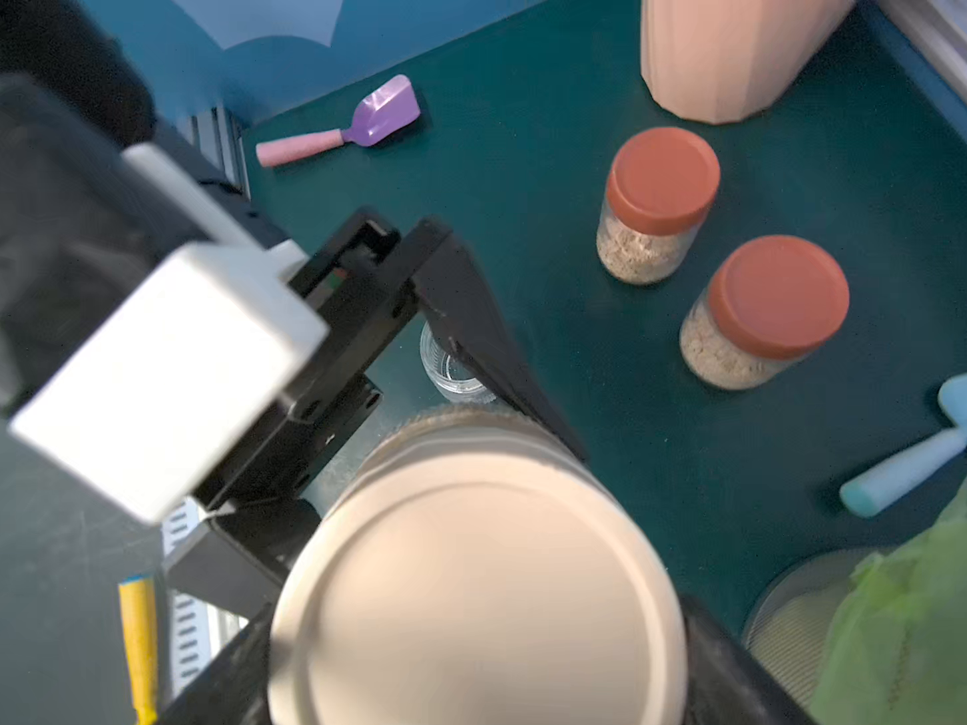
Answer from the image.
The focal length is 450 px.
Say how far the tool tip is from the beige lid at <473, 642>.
approximately 0.012 m
